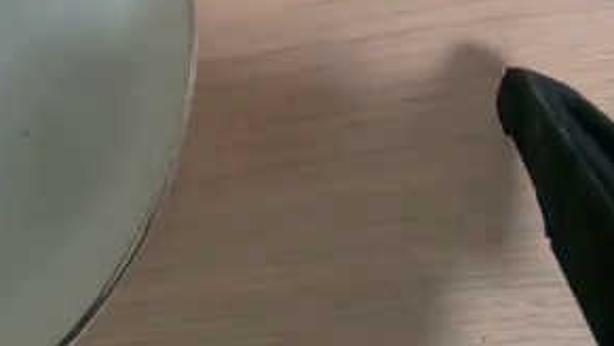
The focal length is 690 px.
Prompt: does the camera sit more than 7 cm from the surface at [39, 68]
Response: Yes

Prompt: Find the depth of the surface at [247, 199]. [cm] Number only.
Response: 14.8

Prompt: From this vantage point, how far off is the surface at [608, 3]? [cm] Number only.
Response: 15.1

Prompt: In this picture, how far from the camera is the surface at [294, 300]? [cm] Number only.
Response: 14.9

Prompt: In this photo, does the surface at [420, 319] lie less than 20 cm from the point the shot was taken from?
Response: Yes

